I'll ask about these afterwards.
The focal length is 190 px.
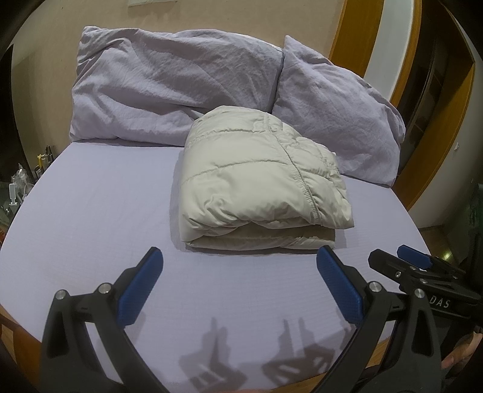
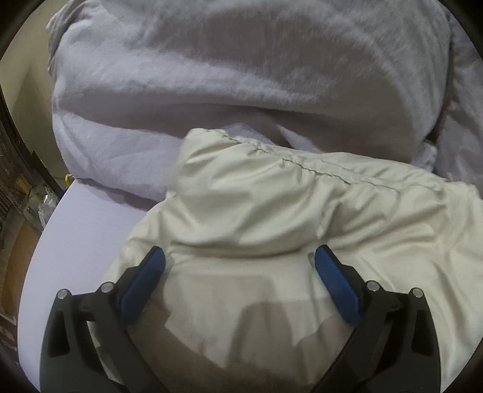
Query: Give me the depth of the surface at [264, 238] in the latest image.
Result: 10.9 cm
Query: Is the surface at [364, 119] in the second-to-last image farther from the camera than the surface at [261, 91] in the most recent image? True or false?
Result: true
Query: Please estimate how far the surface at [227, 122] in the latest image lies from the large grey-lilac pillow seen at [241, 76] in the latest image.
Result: 4.0 cm
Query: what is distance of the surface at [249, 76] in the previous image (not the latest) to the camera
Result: 39.1 cm
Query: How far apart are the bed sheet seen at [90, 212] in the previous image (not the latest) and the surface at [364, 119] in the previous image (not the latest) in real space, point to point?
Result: 70.6 cm
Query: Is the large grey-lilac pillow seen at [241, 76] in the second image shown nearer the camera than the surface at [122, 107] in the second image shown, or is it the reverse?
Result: the large grey-lilac pillow seen at [241, 76] in the second image shown
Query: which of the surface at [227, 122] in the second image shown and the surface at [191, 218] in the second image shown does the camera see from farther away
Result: the surface at [227, 122] in the second image shown
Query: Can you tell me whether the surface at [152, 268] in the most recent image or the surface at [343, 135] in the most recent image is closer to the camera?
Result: the surface at [152, 268] in the most recent image
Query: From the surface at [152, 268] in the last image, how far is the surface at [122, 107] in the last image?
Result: 14.2 cm
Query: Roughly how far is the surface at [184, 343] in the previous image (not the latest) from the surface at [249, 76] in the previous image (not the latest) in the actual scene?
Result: 53.2 cm
